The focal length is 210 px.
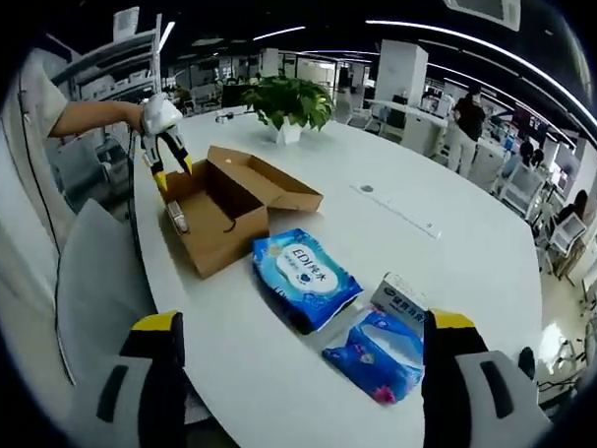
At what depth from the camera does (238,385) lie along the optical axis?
0.21 metres

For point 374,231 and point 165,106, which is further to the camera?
point 374,231

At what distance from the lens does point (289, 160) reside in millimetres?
710

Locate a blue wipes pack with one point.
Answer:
(304,277)

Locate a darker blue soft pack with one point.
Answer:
[376, 355]

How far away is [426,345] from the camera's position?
7.5 cm

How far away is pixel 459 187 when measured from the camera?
65.7cm

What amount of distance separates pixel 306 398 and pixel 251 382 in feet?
0.25

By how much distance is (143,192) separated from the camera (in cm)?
54.8

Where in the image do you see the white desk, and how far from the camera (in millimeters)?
(459, 227), 466 millimeters

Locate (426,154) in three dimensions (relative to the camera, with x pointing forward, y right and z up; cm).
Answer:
(265.1, 198.5, 109.2)

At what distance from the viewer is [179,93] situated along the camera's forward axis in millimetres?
4089

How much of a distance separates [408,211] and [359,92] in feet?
19.59

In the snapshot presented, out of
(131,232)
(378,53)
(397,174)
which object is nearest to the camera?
(397,174)

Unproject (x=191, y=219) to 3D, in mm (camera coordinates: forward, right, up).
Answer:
(451, -258, 12)

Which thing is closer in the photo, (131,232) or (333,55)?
(131,232)

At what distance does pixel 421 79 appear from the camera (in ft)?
12.37

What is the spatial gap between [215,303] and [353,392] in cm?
25.1

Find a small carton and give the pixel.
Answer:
(405, 298)

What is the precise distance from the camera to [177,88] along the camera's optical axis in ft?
13.43

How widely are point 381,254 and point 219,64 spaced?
270.04 inches
